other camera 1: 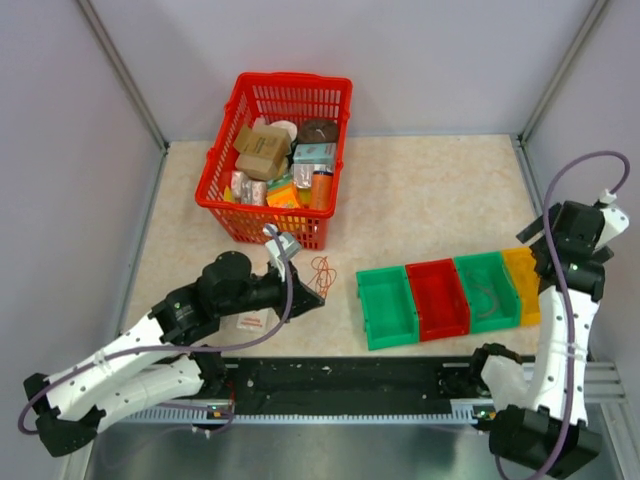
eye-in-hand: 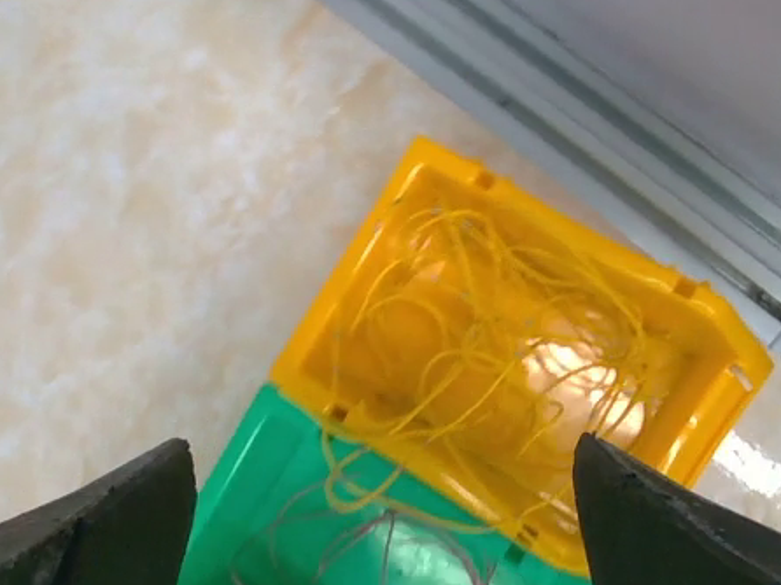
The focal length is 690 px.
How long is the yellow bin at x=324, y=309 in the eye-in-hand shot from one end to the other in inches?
7.0
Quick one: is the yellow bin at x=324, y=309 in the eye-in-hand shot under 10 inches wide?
yes
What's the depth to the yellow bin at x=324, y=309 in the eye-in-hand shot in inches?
11.1
